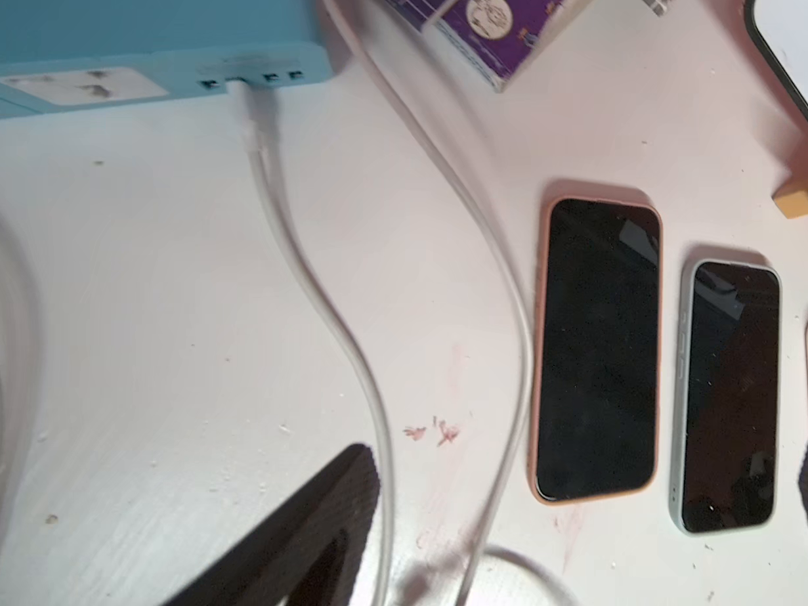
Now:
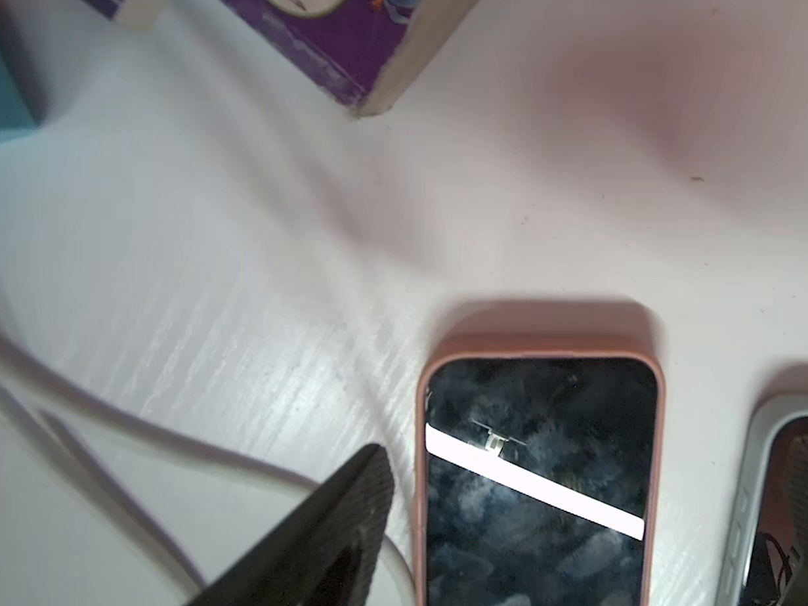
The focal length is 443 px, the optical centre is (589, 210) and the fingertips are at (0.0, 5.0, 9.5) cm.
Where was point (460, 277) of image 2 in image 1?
[549, 170]
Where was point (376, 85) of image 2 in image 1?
[516, 70]
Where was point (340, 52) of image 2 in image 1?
[501, 55]
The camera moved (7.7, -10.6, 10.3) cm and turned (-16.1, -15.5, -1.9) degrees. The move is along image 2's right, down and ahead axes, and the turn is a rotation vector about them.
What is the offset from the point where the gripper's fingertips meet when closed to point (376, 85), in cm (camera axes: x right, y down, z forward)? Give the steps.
Same point in image 1: (516, 70)
Lens distortion: small
With the camera's turn undone = (516, 70) rotated by (16.1, 15.5, 1.9) degrees = (643, -84)
Shift in x = 643 − 376 = 267 px
Pixels from centre = 643 − 589 = 54 px
Depth = (focal length × move right − pixels from centre × move ahead) / shift = (443 × 7.7 − 54 × 10.3) / 267 = (3411.1 − 556.2) / 267 = 2854.9 / 267 = 10.7 cm
Right of the camera ≈ -5.2 cm
Down from the camera ≈ -2.8 cm
From the fingertips = (right, down, depth) − fingertips = (-5.2, -2.8, 10.7) − (0.0, 5.0, 9.5) = (-5.2, -7.8, 1.2) cm
Is that point where the fingertips would close? no
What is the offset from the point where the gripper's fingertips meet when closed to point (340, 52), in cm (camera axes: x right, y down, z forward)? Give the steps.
Same point in image 1: (501, 55)
Lens distortion: small
With the camera's turn undone = (501, 55) rotated by (16.1, 15.5, 1.9) degrees = (627, -102)
Shift in x = 627 − 340 = 287 px
Pixels from centre = 627 − 589 = 38 px
Depth = (focal length × move right − pixels from centre × move ahead) / shift = (443 × 7.7 − 38 × 10.3) / 287 = (3411.1 − 391.4) / 287 = 3019.7 / 287 = 10.5 cm
Right of the camera ≈ -5.9 cm
Down from the camera ≈ -3.5 cm
From the fingertips = (right, down, depth) − fingertips = (-5.9, -3.5, 10.5) − (0.0, 5.0, 9.5) = (-5.9, -8.5, 1.0) cm
Is that point where the fingertips would close? no
